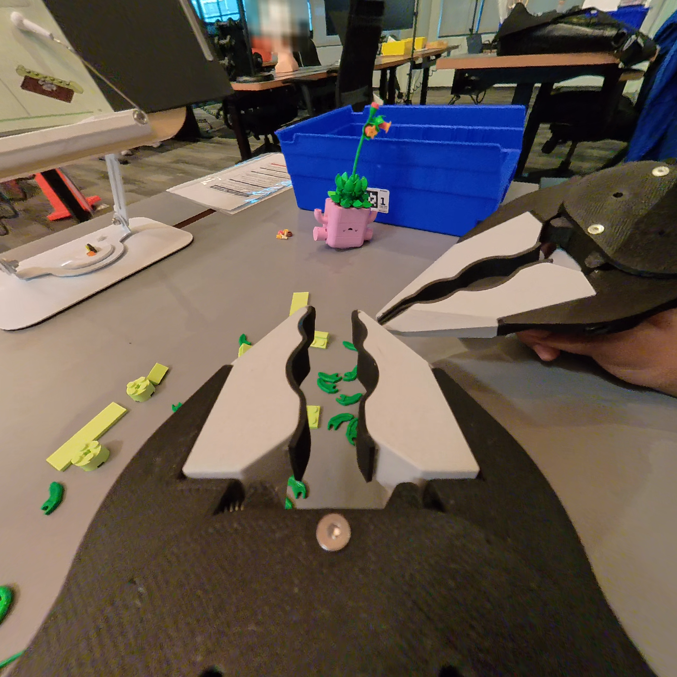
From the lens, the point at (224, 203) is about 19 inches away.
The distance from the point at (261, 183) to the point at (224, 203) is 4 inches.
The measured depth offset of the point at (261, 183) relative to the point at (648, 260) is 17 inches.
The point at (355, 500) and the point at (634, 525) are 6 inches apart.
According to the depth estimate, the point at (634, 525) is 6 inches from the camera.
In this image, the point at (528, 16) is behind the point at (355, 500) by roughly 35 inches.
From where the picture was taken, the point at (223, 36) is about 72 inches away.
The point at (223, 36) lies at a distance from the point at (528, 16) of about 72 inches.
